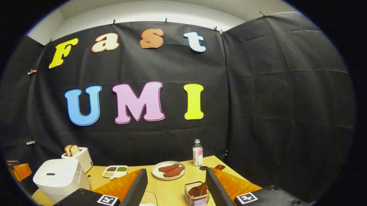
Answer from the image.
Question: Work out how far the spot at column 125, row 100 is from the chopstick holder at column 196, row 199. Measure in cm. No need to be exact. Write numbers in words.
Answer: Seventy-four centimetres

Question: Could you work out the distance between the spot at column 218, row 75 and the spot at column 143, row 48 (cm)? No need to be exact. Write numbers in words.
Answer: Seventy-two centimetres

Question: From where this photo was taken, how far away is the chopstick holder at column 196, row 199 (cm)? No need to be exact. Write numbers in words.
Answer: Twenty-six centimetres

